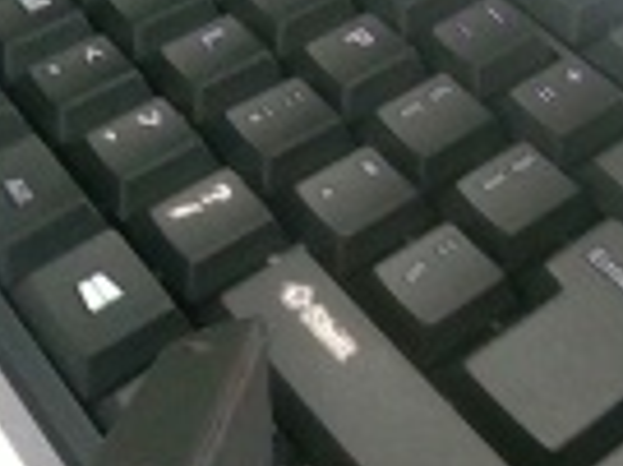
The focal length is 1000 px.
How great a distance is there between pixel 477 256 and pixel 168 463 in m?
0.07

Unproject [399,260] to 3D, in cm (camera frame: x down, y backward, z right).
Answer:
(0.4, -13.9, 1.2)

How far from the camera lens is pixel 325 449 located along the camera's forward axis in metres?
0.12

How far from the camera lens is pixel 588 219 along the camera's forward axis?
0.15 m

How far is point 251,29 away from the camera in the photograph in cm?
17.7

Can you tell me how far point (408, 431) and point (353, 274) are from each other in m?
0.03

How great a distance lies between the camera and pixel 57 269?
0.467ft

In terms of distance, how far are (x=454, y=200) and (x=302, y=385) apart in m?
0.04

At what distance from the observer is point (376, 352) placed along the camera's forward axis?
130 millimetres

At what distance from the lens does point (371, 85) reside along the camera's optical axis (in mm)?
162

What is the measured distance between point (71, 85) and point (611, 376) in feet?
0.31

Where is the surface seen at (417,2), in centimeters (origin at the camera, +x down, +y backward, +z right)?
(-3.8, -17.2, 1.8)

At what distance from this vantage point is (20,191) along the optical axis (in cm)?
15.2

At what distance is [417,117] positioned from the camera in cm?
15.5

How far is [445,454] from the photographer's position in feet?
0.39

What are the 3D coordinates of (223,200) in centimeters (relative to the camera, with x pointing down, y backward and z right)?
(-0.4, -14.8, -1.2)
